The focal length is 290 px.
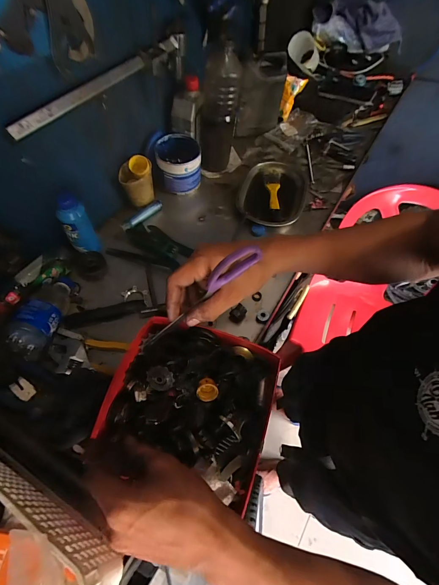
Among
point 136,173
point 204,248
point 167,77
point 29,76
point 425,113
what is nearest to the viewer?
point 204,248

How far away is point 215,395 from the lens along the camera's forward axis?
1.262 feet

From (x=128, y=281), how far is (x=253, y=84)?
0.565m

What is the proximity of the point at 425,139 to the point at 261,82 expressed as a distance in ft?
2.329

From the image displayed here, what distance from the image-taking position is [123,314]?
0.557m

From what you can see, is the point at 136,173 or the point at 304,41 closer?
the point at 136,173

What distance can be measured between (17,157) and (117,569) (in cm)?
51.5

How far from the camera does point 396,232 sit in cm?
35.4

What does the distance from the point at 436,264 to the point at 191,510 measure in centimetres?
38.9

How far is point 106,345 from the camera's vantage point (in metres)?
0.509

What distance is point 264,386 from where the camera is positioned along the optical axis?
42.4 cm

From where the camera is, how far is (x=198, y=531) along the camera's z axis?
23.8cm

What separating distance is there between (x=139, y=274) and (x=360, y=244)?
1.388 ft

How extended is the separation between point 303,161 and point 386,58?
0.522 metres

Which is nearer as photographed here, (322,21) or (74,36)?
(74,36)

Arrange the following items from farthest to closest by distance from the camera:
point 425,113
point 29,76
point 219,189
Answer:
point 425,113 → point 219,189 → point 29,76

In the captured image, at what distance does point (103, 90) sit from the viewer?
46.9cm

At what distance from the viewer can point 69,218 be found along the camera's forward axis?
1.649 ft

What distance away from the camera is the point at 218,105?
2.006ft

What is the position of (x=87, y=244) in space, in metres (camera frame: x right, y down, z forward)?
(-0.258, -0.094, 0.573)

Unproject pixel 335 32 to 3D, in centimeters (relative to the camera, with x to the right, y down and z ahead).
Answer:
(36.9, -82.6, 93.1)

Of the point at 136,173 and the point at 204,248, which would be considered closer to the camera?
the point at 204,248

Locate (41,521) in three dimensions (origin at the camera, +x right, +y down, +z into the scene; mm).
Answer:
(-148, 191, 244)
